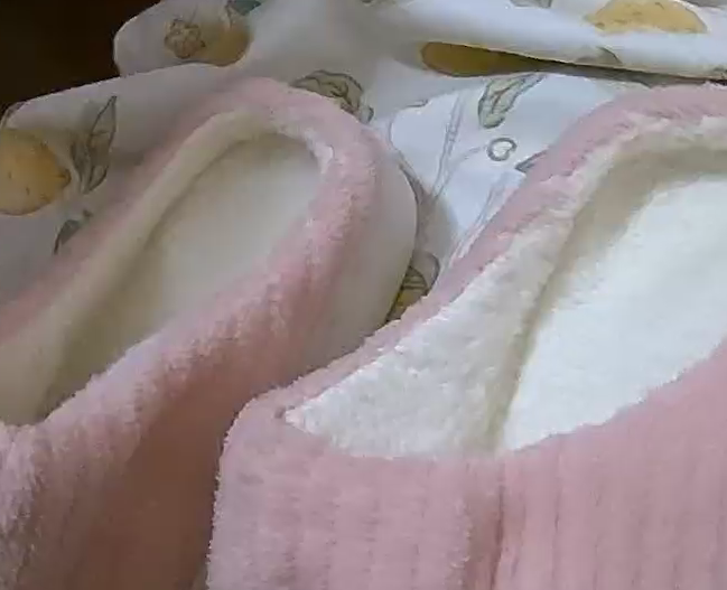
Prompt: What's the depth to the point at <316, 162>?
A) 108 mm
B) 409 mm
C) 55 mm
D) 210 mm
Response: D

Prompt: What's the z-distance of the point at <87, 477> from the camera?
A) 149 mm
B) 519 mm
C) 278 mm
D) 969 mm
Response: A

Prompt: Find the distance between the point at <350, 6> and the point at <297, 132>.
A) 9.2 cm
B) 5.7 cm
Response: B

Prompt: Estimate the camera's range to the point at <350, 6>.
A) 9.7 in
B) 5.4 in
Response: A

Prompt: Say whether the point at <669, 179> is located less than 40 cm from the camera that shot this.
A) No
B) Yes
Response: B

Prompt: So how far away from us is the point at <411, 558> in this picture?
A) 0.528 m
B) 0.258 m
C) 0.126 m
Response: C

